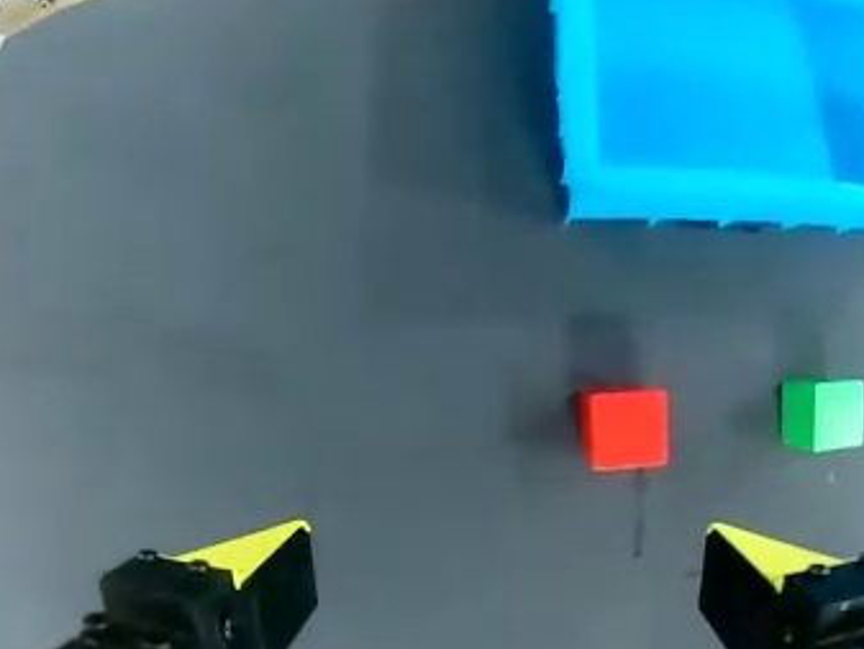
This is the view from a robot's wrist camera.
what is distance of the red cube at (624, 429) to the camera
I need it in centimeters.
Approximately 19.8 cm.

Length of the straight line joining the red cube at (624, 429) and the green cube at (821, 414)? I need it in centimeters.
Approximately 8.9 cm.

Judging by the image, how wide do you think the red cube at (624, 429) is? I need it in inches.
Approximately 1.4 in.

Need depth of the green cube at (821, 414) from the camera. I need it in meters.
Approximately 0.199 m.

